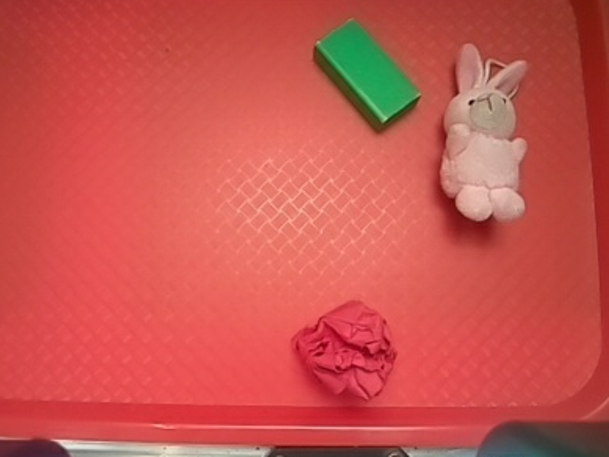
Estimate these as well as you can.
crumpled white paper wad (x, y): not in view
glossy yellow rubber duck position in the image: no glossy yellow rubber duck in this image
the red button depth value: not in this picture
green block (x, y): 367,72
